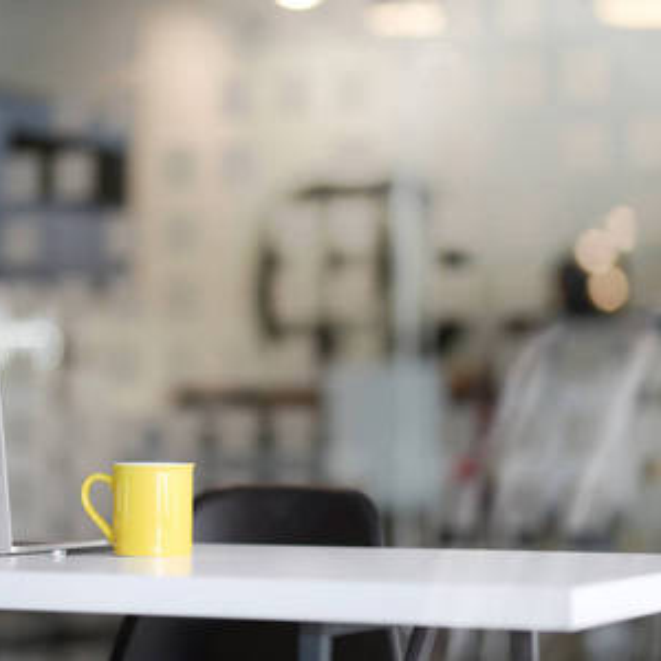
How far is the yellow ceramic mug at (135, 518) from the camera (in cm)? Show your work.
Opposite edges: (81, 504), (193, 504)
Physical span ≈ 12.7 cm
Apparent span = 193 - 81 = 112 px
Focal length ≈ 1720 px
Depth = focal length * physical span / apparent span = 1720 * 12.7 / 112 = 195.0 cm
